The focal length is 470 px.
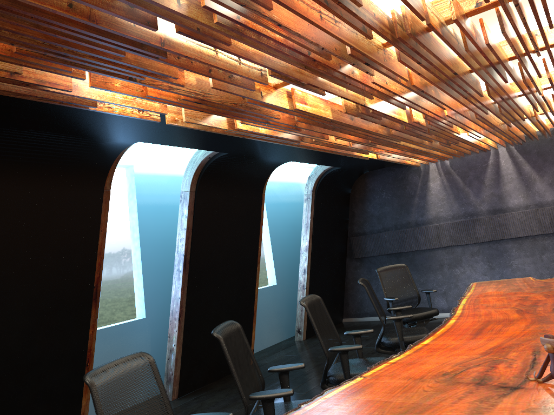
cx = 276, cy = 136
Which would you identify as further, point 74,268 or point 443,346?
point 74,268

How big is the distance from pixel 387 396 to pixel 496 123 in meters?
4.93

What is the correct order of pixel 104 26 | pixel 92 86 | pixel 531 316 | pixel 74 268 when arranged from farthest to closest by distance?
pixel 74 268 → pixel 531 316 → pixel 92 86 → pixel 104 26

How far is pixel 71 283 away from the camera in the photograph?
5.00 metres

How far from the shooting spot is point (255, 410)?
3.54 metres

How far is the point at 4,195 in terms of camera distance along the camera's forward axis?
4437 mm

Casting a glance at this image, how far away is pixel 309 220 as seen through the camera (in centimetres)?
913

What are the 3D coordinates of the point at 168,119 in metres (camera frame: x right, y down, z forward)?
(-0.96, -0.15, 4.20)

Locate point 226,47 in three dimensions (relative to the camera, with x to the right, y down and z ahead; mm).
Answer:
(-305, -544, 2894)

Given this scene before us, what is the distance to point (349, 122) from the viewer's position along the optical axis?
5.21 metres

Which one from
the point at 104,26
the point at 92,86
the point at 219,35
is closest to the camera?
the point at 104,26

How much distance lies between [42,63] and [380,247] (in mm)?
8511

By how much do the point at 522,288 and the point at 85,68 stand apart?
5510mm

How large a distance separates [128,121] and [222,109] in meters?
0.93

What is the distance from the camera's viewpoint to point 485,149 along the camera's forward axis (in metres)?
8.86

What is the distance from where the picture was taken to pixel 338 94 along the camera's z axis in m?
4.11

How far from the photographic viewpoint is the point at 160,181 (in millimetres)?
7663

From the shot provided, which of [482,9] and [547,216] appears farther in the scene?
[547,216]

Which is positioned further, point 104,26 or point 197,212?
point 197,212

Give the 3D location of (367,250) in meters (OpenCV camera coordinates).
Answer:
(1.92, 2.43, 10.11)

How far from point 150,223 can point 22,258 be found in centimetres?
274

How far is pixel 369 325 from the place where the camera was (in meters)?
9.42

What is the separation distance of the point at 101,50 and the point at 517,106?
15.8 ft
